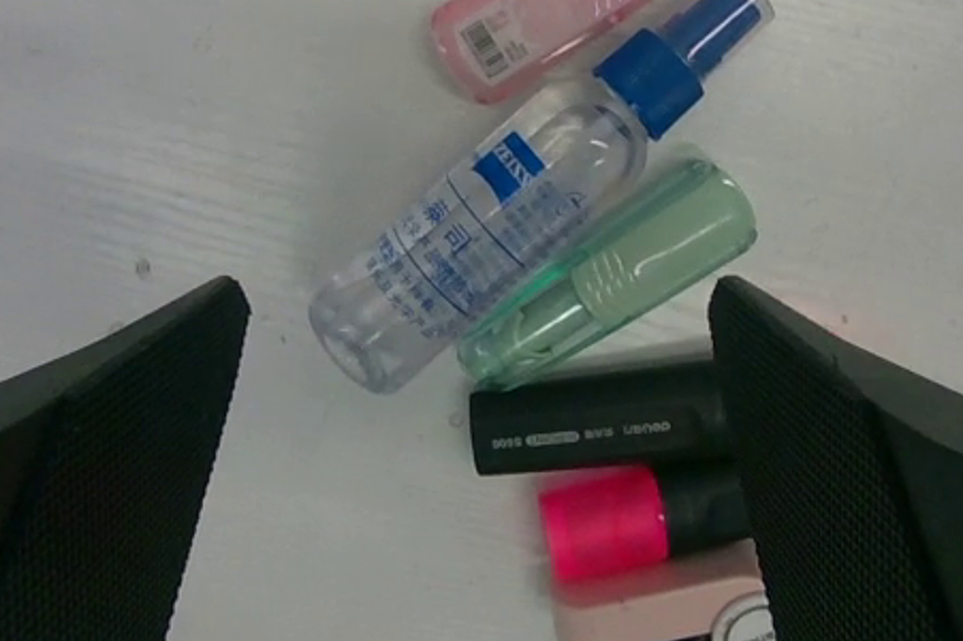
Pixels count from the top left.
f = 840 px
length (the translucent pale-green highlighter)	8 cm
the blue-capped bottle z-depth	19 cm
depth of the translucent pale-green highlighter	21 cm
